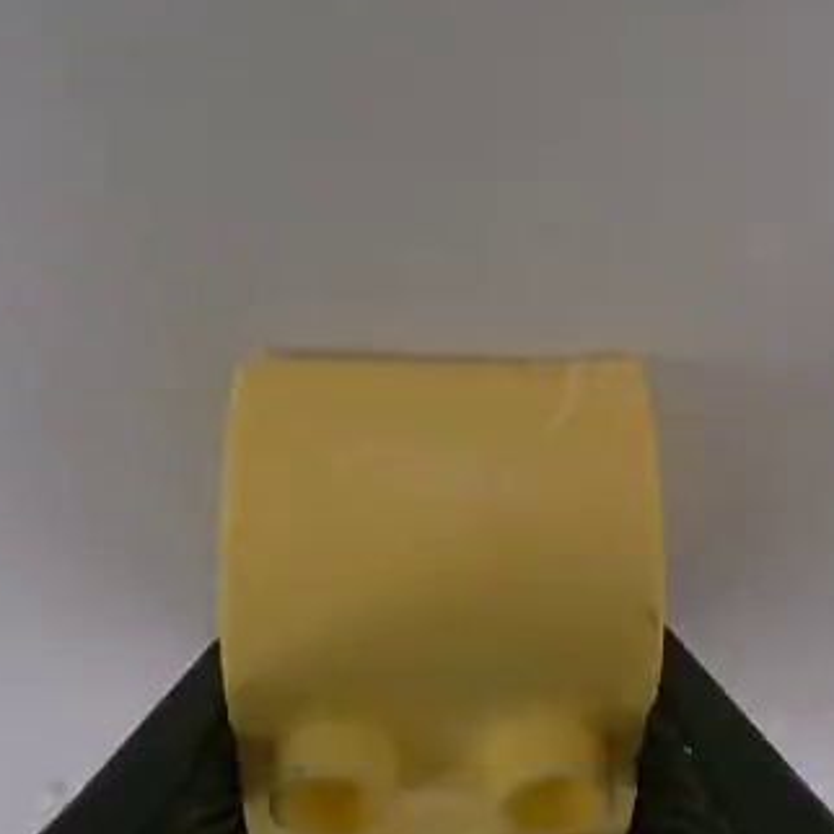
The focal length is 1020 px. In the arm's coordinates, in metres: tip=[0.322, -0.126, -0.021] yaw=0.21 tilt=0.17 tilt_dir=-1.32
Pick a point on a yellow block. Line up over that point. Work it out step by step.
Yellow block: at (441, 542)
Where the gripper would land: (441, 682)
Error right in the picture ≈ 0.000 m
Error up in the picture ≈ 0.028 m
Picture right, in the arm's axes = (cos(yaw), sin(yaw)) = (cos(0.21), sin(0.21)) = (0.978, 0.208)
Picture up, in the arm's axes = (-sin(yaw), cos(yaw)) = (-0.208, 0.978)
Move = error right × picture right + error up × picture up = 0.000 × (0.978, 0.208) + 0.028 × (-0.208, 0.978) = (-0.006, 0.027) m
New position = tip + move = (0.322, -0.126) + (-0.006, 0.027) = (0.316, -0.099) m
Distance to move = √((-0.006)² + 0.027²) = 0.028 m
Already lined up (within 0.02 m)? 0.028 ≥ 0.02, so no
